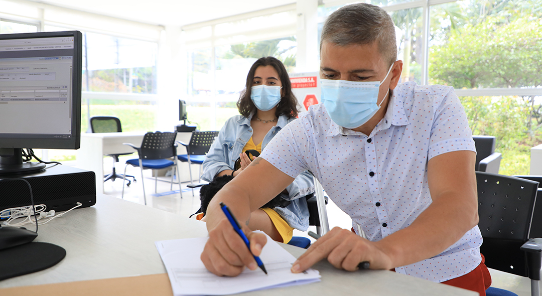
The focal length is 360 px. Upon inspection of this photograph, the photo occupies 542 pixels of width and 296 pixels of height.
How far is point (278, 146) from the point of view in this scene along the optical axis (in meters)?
1.12

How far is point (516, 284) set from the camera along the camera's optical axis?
7.38 feet

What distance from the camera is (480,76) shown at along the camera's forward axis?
479 centimetres

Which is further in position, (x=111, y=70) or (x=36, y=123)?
(x=111, y=70)

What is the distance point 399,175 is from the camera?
103cm

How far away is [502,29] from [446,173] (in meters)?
4.72

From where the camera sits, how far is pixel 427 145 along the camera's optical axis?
101 cm

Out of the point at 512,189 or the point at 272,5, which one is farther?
the point at 272,5

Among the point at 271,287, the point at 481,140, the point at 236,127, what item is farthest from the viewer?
the point at 481,140

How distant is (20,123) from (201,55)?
730cm

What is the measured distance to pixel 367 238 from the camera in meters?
1.14

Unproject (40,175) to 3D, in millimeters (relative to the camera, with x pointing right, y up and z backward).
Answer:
(-671, -80, -1059)

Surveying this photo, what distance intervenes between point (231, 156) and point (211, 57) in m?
6.18

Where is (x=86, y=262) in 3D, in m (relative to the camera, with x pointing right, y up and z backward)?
(-0.37, -0.23, -0.72)

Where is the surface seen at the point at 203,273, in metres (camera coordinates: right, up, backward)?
(-0.12, -0.23, -0.66)

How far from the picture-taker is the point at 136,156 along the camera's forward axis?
22.8ft

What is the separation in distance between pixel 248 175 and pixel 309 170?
0.84 ft

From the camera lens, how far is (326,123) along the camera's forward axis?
1151 mm

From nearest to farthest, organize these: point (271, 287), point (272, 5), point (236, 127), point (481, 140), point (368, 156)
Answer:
1. point (271, 287)
2. point (368, 156)
3. point (236, 127)
4. point (481, 140)
5. point (272, 5)

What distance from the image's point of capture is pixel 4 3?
5.82 m

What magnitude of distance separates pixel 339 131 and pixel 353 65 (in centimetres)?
21

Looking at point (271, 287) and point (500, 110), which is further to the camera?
point (500, 110)

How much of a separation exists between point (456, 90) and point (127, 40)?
6.37 meters
